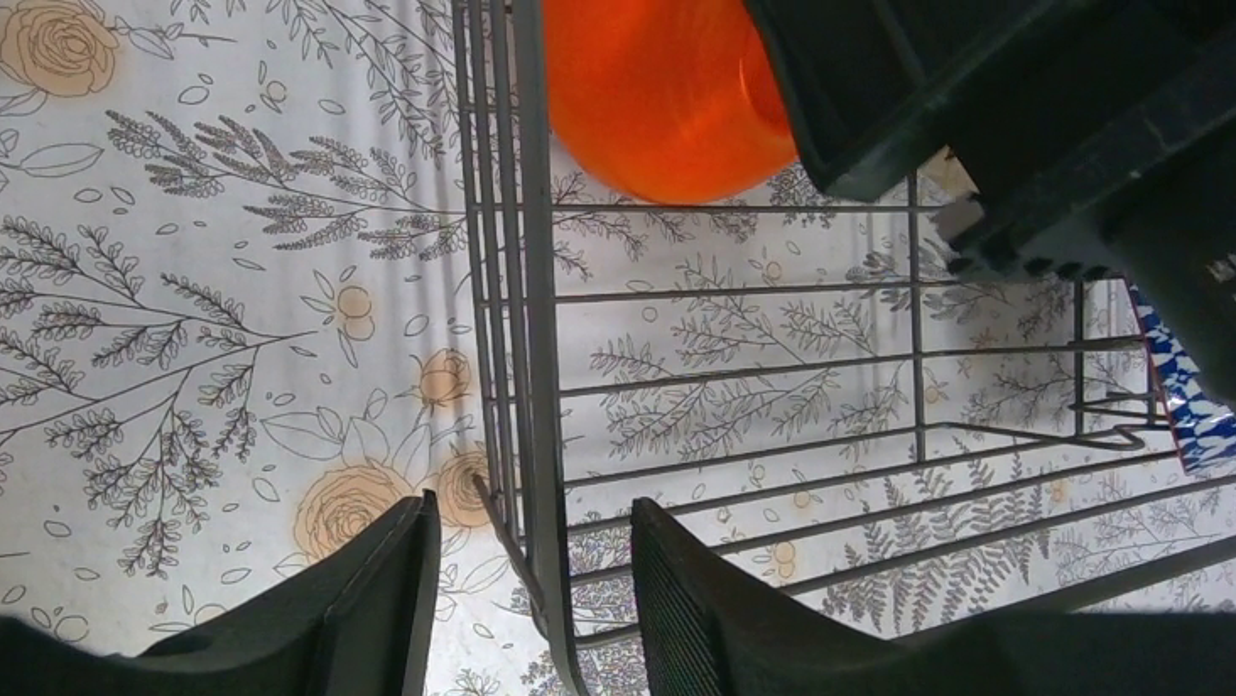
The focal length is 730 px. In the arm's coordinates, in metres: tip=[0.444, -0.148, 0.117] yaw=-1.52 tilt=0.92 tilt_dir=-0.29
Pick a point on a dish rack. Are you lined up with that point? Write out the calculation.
Dish rack: at (564, 556)
Where the gripper would land, going straight down: (529, 504)
Offset right in the picture ≈ 0.003 m
Offset up in the picture ≈ -0.009 m
Picture right, in the arm's axes = (cos(yaw), sin(yaw)) = (cos(-1.52), sin(-1.52)) = (0.051, -0.999)
Picture up, in the arm's axes = (-sin(yaw), cos(yaw)) = (0.999, 0.051)
Move = offset right × picture right + offset up × picture up = 0.003 × (0.051, -0.999) + (-0.009) × (0.999, 0.051) = (-0.009, -0.003) m
Target = tip + move = (0.444, -0.148) + (-0.009, -0.003) = (0.435, -0.151) m
Length of the move = √((-0.009)² + (-0.003)²) = 0.009 m
Lined up (within 0.02 m)? 0.009 < 0.02, so yes
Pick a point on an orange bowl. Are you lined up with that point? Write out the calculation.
Orange bowl: at (664, 97)
Where the gripper would land, going straight down: (529, 504)
Offset right in the picture ≈ 0.057 m
Offset up in the picture ≈ 0.107 m
Picture right, in the arm's axes = (cos(yaw), sin(yaw)) = (cos(-1.52), sin(-1.52)) = (0.051, -0.999)
Picture up, in the arm's axes = (-sin(yaw), cos(yaw)) = (0.999, 0.051)
Move = offset right × picture right + offset up × picture up = 0.057 × (0.051, -0.999) + 0.107 × (0.999, 0.051) = (0.110, -0.051) m
Target = tip + move = (0.444, -0.148) + (0.110, -0.051) = (0.554, -0.199) m
Length of the move = √(0.110² + (-0.051)²) = 0.121 m
Lined up (within 0.02 m)? 0.121 ≥ 0.02, so no
